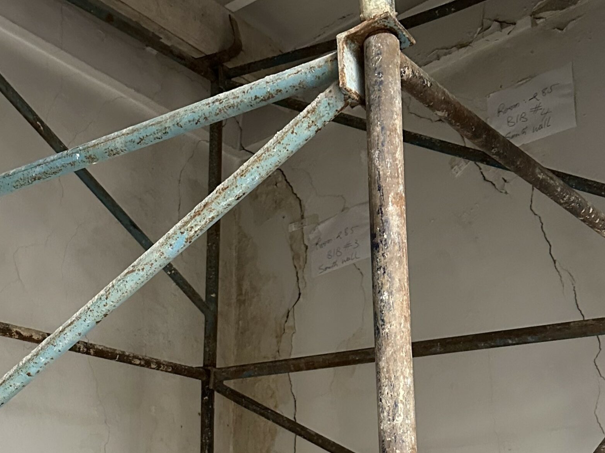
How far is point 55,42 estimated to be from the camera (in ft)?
9.73

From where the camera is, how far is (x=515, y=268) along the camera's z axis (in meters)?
2.71

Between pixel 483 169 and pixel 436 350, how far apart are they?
2.59 feet

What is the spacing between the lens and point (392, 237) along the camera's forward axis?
1207 mm

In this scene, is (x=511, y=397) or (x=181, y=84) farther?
(x=181, y=84)

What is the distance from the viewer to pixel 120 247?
10.1ft

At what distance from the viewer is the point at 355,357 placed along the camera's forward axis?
2426mm

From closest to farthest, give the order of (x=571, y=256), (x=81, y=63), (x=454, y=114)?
(x=454, y=114)
(x=571, y=256)
(x=81, y=63)

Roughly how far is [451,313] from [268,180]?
107 cm

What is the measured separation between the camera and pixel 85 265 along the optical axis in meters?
2.92

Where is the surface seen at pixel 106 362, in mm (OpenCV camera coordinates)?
(-650, 453, 2909)

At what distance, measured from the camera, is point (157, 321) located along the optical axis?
10.3 feet

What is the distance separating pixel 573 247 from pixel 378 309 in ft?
5.09

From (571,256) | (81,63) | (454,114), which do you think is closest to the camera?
(454,114)

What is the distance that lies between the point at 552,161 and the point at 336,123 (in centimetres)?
89

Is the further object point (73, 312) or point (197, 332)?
point (197, 332)

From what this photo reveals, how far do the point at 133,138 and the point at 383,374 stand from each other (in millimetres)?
556

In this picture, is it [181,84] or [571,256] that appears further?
[181,84]

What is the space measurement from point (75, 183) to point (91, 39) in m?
0.54

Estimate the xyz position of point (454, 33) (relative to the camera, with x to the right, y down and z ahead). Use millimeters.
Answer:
(526, -671, 3051)

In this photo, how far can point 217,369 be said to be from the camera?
2907 millimetres

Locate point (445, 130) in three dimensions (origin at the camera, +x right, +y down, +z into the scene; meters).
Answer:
(0.48, -0.32, 2.97)

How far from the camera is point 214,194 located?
1.30 m
